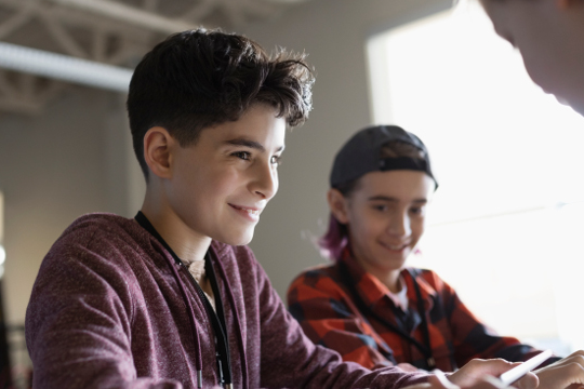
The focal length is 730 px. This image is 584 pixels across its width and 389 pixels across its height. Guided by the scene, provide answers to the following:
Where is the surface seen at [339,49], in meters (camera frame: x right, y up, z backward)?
(0.36, 1.12, -5.62)

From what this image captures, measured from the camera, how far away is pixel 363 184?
185 cm

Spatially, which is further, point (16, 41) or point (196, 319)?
point (16, 41)

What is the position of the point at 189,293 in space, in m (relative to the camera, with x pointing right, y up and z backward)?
(-0.16, -0.15, -1.13)

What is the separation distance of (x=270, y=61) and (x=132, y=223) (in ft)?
1.19

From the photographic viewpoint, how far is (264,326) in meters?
1.32

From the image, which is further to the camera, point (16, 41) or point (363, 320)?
point (16, 41)

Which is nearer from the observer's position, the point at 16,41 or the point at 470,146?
the point at 470,146

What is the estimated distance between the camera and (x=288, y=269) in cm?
566

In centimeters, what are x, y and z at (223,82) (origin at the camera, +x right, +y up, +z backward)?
(-11, 18, -115)

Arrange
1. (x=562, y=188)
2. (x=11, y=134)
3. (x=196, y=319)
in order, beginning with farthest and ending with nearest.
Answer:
(x=11, y=134) > (x=562, y=188) > (x=196, y=319)

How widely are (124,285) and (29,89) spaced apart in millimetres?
7788

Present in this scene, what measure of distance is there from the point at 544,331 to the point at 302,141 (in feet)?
6.96

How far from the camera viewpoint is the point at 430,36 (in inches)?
205

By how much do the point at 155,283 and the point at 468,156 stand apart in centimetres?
406

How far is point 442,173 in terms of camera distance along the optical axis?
498 cm

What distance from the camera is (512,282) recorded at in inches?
188

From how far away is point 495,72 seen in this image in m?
4.67

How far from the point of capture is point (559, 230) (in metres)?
4.55

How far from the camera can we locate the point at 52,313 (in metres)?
0.85

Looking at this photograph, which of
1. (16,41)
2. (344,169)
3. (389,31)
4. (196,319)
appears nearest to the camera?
(196,319)

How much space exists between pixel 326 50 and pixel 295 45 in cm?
33

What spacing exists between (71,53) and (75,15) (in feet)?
1.39
